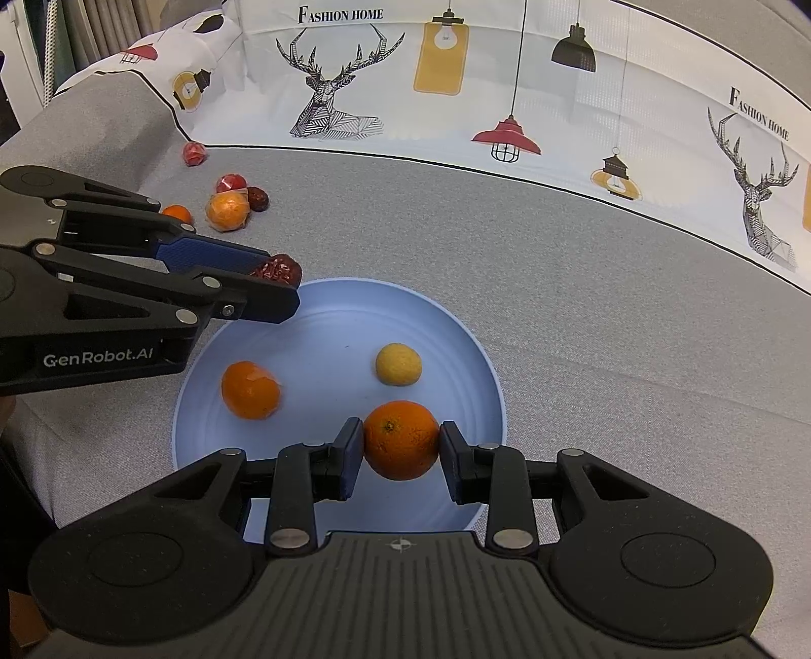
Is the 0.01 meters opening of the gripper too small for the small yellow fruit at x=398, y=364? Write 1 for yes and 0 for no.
1
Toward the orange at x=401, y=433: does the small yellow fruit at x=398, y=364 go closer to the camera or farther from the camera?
closer
